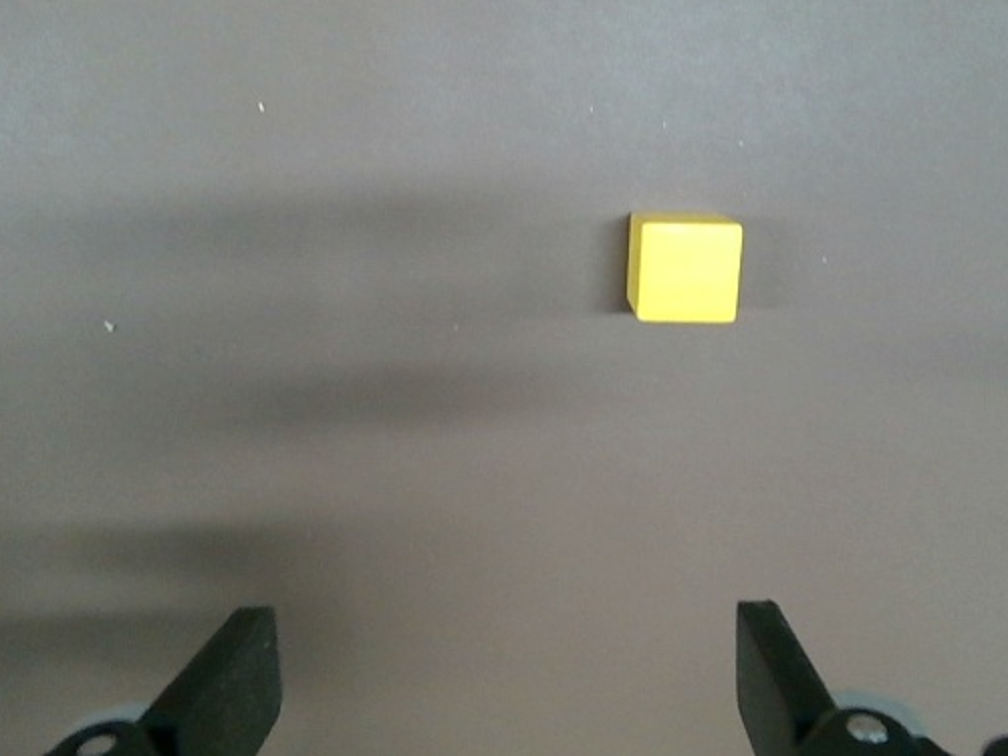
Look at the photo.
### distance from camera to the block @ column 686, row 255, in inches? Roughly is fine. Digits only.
15

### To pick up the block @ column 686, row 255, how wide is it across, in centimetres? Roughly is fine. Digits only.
5

